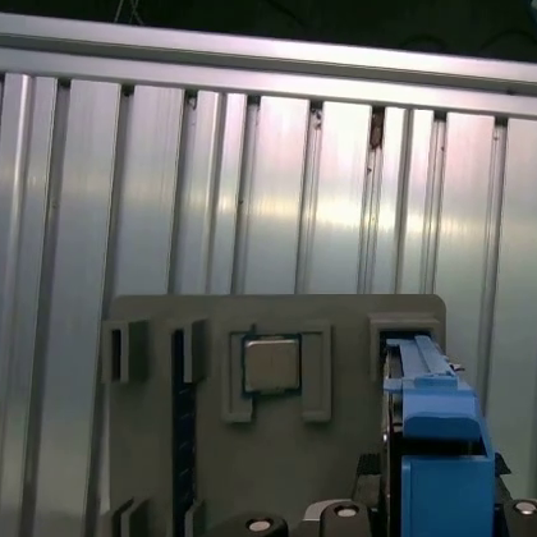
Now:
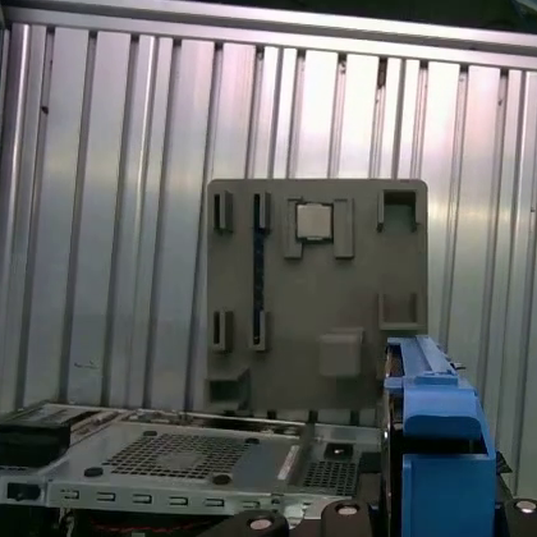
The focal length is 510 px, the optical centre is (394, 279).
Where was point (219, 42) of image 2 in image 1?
[128, 84]
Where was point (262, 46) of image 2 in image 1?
[194, 90]
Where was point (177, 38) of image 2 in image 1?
[63, 78]
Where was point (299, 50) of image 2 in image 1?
[251, 95]
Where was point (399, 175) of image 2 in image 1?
[403, 285]
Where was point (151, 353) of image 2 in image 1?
out of view
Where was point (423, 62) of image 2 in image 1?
[439, 112]
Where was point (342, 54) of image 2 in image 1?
[315, 101]
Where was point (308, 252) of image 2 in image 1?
[263, 412]
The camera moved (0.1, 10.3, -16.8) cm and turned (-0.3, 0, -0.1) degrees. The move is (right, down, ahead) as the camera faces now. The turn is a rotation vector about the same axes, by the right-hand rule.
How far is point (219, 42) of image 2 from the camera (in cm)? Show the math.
Same point in image 1: (128, 84)
Lens distortion: small
With the camera's turn undone = (128, 84) rotated by (0.3, 0, 0.1) degrees = (128, 80)
Shift in x = 128 - 219 = -91 px
Pixels from centre = 128 - 394 = -266 px
Depth = (focal length * move right - pixels from centre * move ahead) / shift = (510 * 0.1 - (-266) * (-16.8)) / (-91) = (51 - 4468.8) / (-91) = -4417.8 / (-91) = 48.5 cm
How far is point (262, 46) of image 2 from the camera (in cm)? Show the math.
Same point in image 1: (194, 90)
Lens distortion: small
With the camera's turn undone = (194, 90) rotated by (0.3, 0, 0.1) degrees = (194, 87)
Shift in x = 194 - 262 = -68 px
Pixels from centre = 194 - 394 = -200 px
Depth = (focal length * move right - pixels from centre * move ahead) / shift = (510 * 0.1 - (-200) * (-16.8)) / (-68) = (51 - 3360) / (-68) = -3309 / (-68) = 48.7 cm
